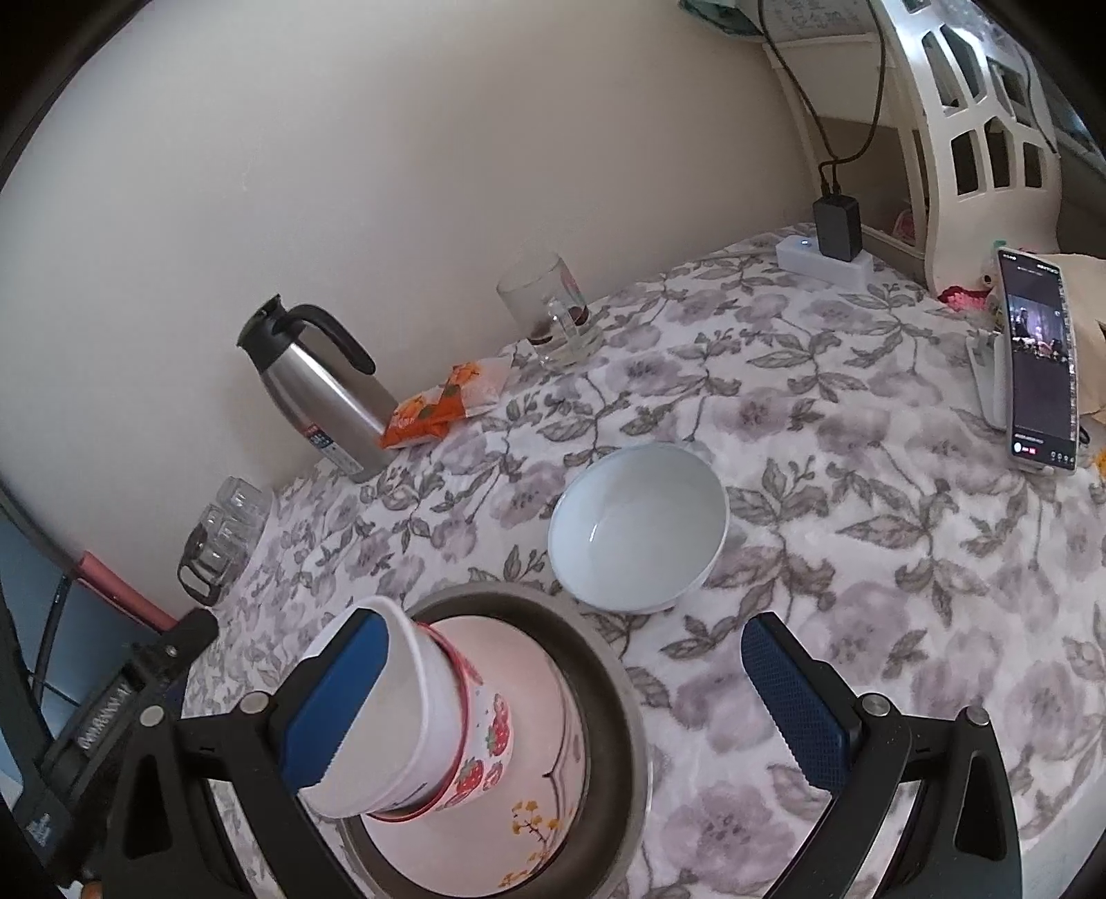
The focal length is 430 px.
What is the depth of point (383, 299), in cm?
52.7
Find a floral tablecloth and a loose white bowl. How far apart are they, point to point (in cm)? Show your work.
Floral tablecloth: pixel (865, 554), depth ≈ 21.2 cm
Loose white bowl: pixel (640, 530), depth ≈ 27.8 cm
Offset in the image plane ≈ 13.6 cm
Depth offset = 27.8 - 21.2 = 6.6 cm
Distance = sqrt(offset in the image plane^2 + depth offset^2) = sqrt(13.6^2 + 6.6^2) = 15.1 cm
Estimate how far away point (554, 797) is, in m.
0.182
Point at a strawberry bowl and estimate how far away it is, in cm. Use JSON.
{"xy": [484, 740], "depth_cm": 17.5}
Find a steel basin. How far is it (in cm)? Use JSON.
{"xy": [623, 699], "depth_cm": 17.9}
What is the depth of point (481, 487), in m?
0.418
